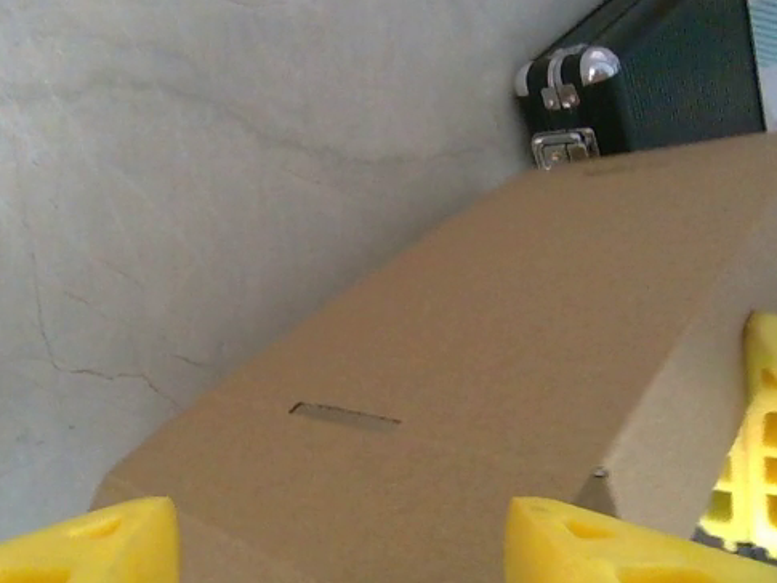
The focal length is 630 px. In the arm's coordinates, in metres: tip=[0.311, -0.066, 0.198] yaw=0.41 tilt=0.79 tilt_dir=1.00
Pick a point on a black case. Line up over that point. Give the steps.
Black case: at (654, 71)
Where the gripper would land: (22, 373)
Gap right in the picture ≈ 0.325 m
Gap up in the picture ≈ 0.152 m
Picture right, in the arm's axes = (cos(yaw), sin(yaw)) = (cos(0.41), sin(0.41)) = (0.917, 0.399)
Picture up, in the arm's axes = (-sin(yaw), cos(yaw)) = (-0.399, 0.917)
Move = gap right × picture right + gap up × picture up = 0.325 × (0.917, 0.399) + 0.152 × (-0.399, 0.917) = (0.237, 0.269) m
Goal = tip + move = (0.311, -0.066) + (0.237, 0.269) = (0.548, 0.203) m
Distance to move = √(0.237² + 0.269²) = 0.359 m
Lined up before the move (within 0.02 m)? 0.359 ≥ 0.02, so no
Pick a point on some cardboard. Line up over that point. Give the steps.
Cardboard: at (547, 351)
Where the gripper would land: (22, 373)
Gap right in the picture ≈ 0.082 m
Gap up in the picture ≈ 0.017 m
Picture right, in the arm's axes = (cos(yaw), sin(yaw)) = (cos(0.41), sin(0.41)) = (0.917, 0.399)
Picture up, in the arm's axes = (-sin(yaw), cos(yaw)) = (-0.399, 0.917)
Move = gap right × picture right + gap up × picture up = 0.082 × (0.917, 0.399) + 0.017 × (-0.399, 0.917) = (0.068, 0.048) m
Goal = tip + move = (0.311, -0.066) + (0.068, 0.048) = (0.379, -0.018) m
Distance to move = √(0.068² + 0.048²) = 0.083 m
Lined up before the move (within 0.02 m)? 0.083 ≥ 0.02, so no
